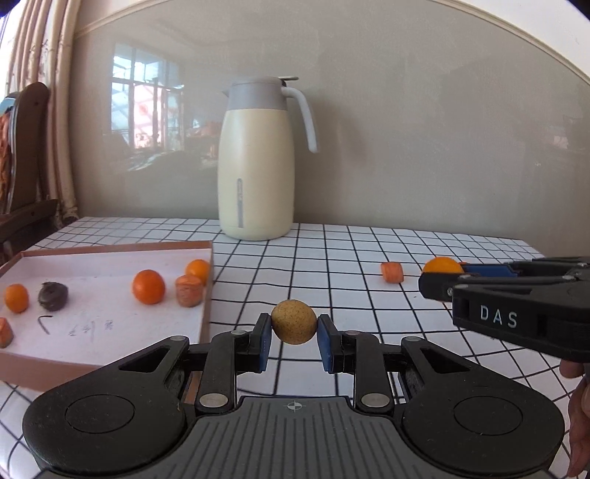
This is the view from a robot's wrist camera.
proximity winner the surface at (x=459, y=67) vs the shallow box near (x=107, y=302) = The shallow box near (x=107, y=302)
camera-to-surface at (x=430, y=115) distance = 48.0 cm
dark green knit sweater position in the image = Not in this picture
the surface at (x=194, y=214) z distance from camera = 60.1 cm
